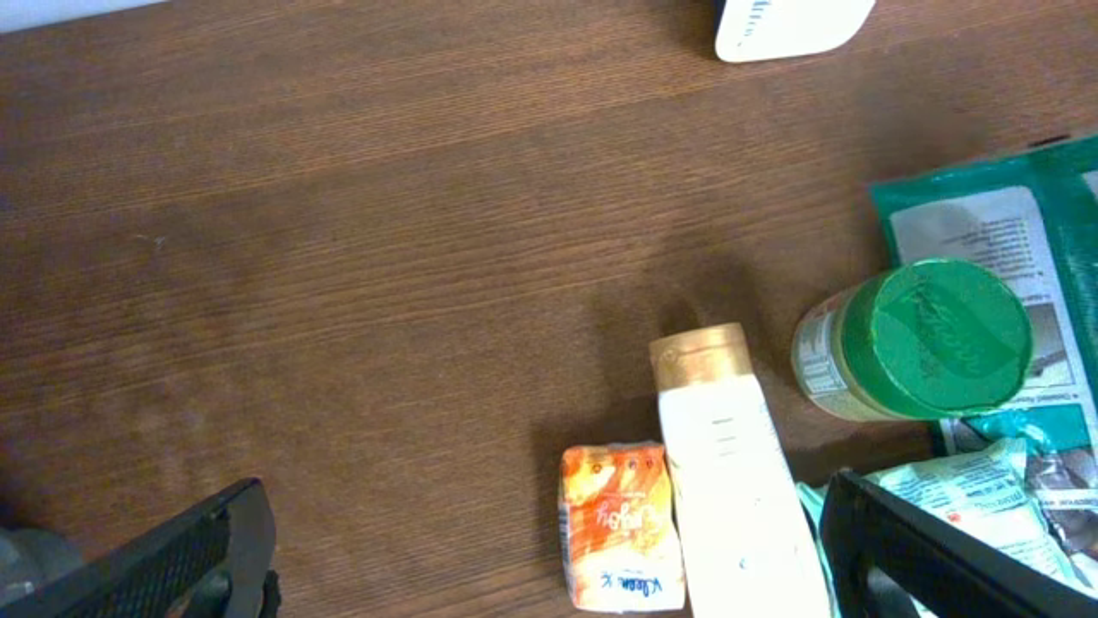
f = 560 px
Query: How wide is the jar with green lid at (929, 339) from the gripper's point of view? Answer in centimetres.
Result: 6.5 cm.
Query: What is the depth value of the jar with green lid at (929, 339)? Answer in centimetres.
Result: 22.7 cm.
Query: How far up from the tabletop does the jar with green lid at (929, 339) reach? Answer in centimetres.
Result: 8.4 cm.
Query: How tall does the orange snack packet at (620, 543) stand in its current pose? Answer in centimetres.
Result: 3.2 cm.
